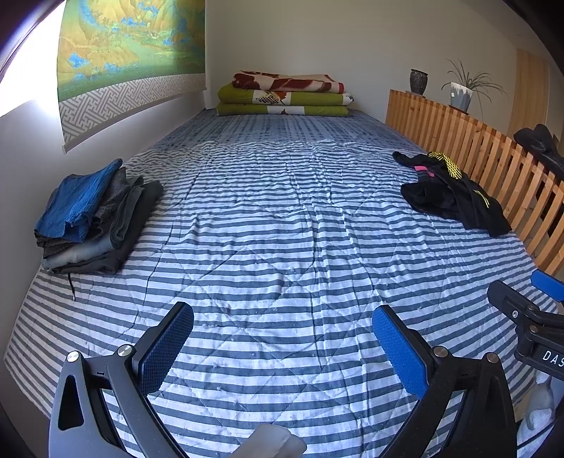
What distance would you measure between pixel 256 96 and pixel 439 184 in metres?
1.20

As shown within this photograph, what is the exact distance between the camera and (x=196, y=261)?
335 mm

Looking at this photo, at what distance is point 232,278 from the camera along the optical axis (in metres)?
0.31

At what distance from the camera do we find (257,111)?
48.78 inches

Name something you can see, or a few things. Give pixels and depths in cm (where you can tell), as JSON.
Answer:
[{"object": "wooden rail", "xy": [476, 159]}, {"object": "striped bed", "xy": [282, 229], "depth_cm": 38.7}]

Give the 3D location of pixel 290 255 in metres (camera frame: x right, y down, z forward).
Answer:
(0.012, 0.024, 0.348)

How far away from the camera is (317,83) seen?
112.7 centimetres

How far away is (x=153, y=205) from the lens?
0.45 meters

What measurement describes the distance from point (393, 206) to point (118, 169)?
0.64 m

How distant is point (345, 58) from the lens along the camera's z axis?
1284 millimetres

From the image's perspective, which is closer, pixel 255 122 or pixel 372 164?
pixel 372 164

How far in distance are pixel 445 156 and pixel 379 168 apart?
291mm

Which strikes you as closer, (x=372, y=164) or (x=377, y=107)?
(x=372, y=164)

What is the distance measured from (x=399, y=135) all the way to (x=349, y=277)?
113.7 cm

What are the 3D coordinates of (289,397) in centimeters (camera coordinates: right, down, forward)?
(0.7, 17.2, 19.3)

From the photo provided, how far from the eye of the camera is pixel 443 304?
26.6cm

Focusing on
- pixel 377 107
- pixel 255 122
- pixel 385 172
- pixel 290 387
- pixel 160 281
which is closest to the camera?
pixel 290 387

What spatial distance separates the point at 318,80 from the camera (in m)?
1.24
